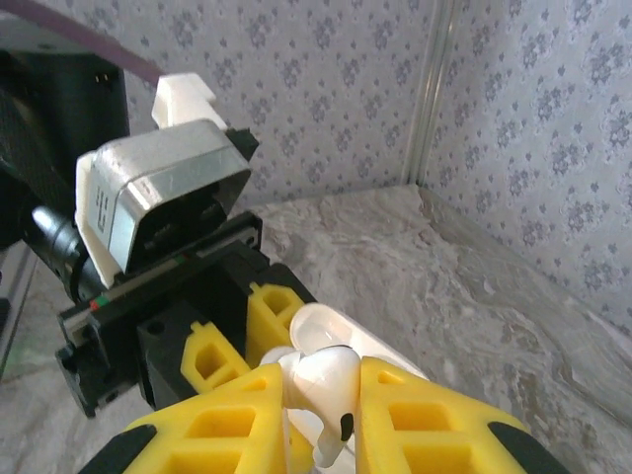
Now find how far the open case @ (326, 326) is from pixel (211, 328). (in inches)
Looks like 1.7 in.
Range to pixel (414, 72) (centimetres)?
Roughly 75.5 cm.
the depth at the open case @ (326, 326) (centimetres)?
Maybe 14.9 cm.
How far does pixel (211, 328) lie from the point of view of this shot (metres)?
Its depth is about 0.136 m.
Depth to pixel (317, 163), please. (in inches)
Looks like 30.8 in.
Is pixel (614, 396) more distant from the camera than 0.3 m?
Yep
